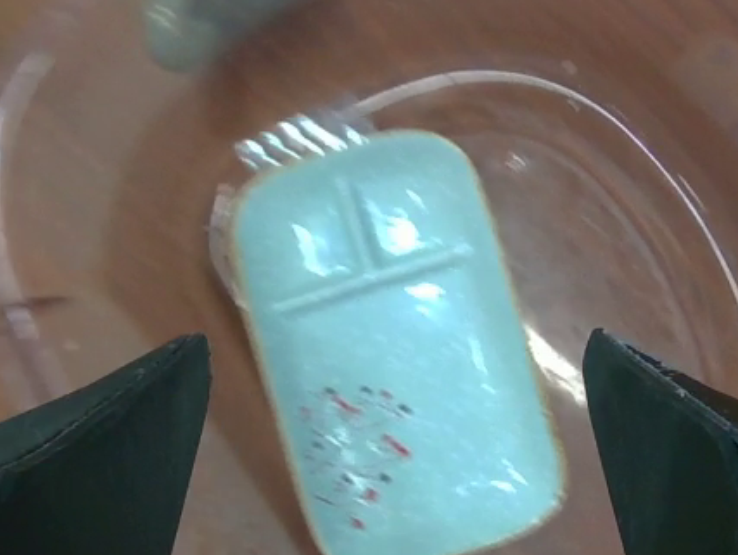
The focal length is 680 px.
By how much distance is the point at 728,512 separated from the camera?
82 mm

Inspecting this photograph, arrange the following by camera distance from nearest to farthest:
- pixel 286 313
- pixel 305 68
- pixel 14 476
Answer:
1. pixel 14 476
2. pixel 286 313
3. pixel 305 68

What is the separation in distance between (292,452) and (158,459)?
0.246 m

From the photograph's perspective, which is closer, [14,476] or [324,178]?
[14,476]

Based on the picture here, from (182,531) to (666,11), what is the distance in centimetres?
40.4

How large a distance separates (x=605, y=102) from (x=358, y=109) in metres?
0.141

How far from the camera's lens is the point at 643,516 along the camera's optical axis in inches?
4.39

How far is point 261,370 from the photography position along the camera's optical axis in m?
0.359

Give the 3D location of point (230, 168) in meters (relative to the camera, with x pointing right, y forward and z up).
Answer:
(-0.078, 0.390, 0.062)

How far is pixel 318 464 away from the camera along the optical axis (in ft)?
1.180

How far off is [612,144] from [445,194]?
0.339 feet

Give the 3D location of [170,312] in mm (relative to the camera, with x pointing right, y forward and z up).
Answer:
(-112, 389, -19)

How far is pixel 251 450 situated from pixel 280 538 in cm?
5.1

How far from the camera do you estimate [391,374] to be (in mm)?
369

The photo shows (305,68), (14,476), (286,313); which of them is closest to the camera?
(14,476)

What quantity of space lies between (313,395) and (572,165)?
193mm

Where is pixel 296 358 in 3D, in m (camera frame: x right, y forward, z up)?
(-0.038, 0.365, -0.043)

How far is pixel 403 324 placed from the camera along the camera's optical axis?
14.52 inches

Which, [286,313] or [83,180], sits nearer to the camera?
[286,313]

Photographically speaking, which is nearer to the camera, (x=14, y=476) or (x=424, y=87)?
(x=14, y=476)

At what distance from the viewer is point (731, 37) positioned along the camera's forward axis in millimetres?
379

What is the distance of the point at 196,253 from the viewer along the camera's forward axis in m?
0.390

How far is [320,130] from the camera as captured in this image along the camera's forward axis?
386 mm
